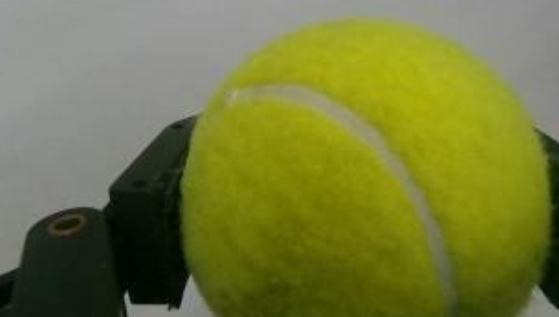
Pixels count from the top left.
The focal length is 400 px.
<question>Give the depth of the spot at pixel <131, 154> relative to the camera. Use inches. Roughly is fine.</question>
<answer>In this image, the depth of the spot at pixel <131, 154> is roughly 9 inches.</answer>
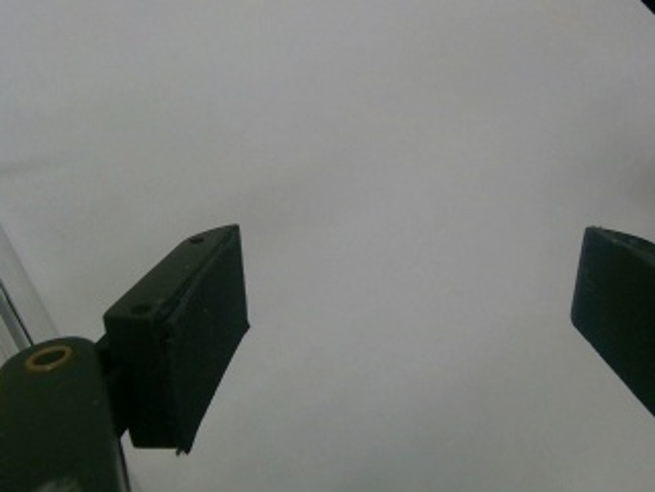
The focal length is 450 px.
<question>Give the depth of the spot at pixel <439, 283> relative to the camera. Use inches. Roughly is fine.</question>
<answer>In this image, the depth of the spot at pixel <439, 283> is roughly 10 inches.</answer>
